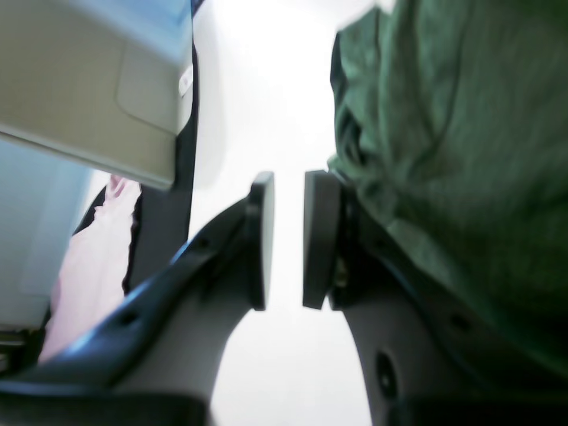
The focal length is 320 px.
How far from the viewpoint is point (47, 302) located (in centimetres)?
104.6

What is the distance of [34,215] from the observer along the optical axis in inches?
41.01

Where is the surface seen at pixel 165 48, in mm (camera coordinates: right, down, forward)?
(-223, -313, 627)

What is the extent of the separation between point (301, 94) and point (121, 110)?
1.142 feet

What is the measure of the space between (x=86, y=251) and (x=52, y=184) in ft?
1.13

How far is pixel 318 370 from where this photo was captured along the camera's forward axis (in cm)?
20.4

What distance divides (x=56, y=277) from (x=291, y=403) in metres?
1.13

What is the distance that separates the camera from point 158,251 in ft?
1.65

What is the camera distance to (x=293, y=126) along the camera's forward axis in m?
0.30

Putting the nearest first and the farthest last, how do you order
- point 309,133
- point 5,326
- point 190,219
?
point 309,133
point 190,219
point 5,326

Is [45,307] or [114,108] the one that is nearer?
[114,108]

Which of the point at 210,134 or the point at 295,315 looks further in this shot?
the point at 210,134

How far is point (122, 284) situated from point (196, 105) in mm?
342

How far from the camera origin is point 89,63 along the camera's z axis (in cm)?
51.9

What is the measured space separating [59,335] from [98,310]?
0.32 meters

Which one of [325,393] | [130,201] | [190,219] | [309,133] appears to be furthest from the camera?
[130,201]

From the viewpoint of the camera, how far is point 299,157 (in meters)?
0.28

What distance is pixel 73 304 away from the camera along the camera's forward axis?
2.728 feet

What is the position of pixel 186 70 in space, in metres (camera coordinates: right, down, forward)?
(-0.186, -0.273, 0.628)

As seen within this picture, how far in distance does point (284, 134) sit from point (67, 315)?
85.0 cm

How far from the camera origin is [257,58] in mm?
406

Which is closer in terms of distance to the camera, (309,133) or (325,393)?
(325,393)

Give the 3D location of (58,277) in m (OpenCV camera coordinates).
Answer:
(-0.725, 0.207, 1.071)
